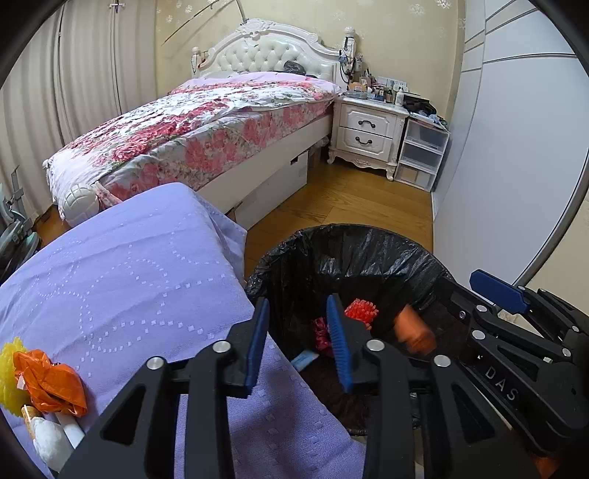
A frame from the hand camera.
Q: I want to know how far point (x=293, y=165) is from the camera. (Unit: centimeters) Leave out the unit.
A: 124.6
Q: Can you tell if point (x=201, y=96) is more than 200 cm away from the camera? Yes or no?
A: No
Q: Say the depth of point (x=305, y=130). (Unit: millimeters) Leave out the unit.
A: 1203
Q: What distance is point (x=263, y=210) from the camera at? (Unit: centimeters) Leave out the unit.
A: 117.6
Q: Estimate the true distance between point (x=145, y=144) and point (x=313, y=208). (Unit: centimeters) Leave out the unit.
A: 97.8
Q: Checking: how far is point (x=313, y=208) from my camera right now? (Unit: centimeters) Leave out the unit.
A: 128.9
